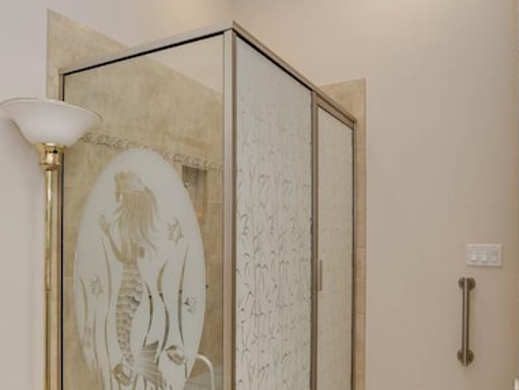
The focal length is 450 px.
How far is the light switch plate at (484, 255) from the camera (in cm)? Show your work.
Edge pixels: (466, 255), (502, 255)
True size ≈ 18.9 cm
Size in the image = 502 - 466 = 36 px
Depth = focal length · true size / size in the image = 450 · 18.9 / 36 = 236.2 cm
